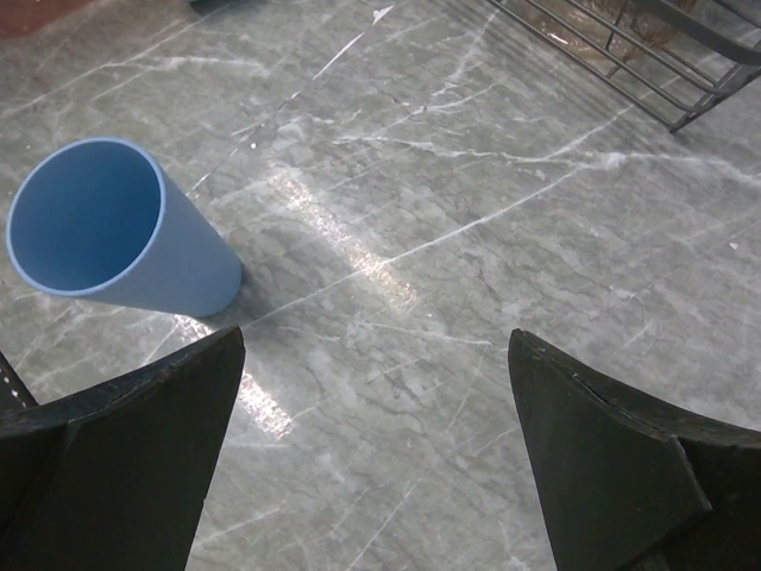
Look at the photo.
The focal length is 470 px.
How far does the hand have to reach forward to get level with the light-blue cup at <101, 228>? 0.128 meters or so.
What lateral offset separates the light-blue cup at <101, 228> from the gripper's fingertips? From here, 0.175 meters to the left.
